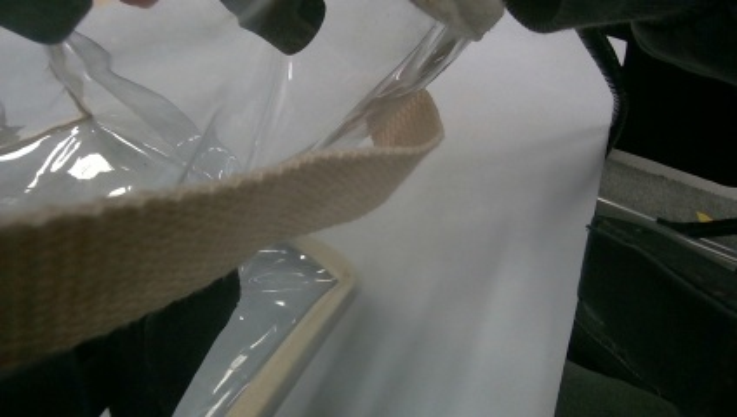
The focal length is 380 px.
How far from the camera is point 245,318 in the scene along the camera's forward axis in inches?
6.71

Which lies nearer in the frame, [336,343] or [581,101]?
[336,343]

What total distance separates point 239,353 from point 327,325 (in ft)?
0.13

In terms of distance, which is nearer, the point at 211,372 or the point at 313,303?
the point at 211,372

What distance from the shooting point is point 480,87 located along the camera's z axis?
36.5cm

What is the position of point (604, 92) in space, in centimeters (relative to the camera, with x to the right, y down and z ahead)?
(24.3, -12.1, 38.8)

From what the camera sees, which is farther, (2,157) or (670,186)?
(670,186)

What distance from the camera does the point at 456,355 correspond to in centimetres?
17.7

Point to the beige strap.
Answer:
[174, 226]

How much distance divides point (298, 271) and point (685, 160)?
1575mm

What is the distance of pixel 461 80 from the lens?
0.37 metres

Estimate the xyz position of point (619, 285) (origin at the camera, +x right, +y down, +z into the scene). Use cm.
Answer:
(4.9, 1.5, 7.4)

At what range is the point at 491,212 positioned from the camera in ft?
0.81

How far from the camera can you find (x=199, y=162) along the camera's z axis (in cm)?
24.5

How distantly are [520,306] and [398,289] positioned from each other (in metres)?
0.07

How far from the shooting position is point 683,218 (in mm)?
1283

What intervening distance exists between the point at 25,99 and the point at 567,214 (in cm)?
39.1

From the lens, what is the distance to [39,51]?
31.5cm
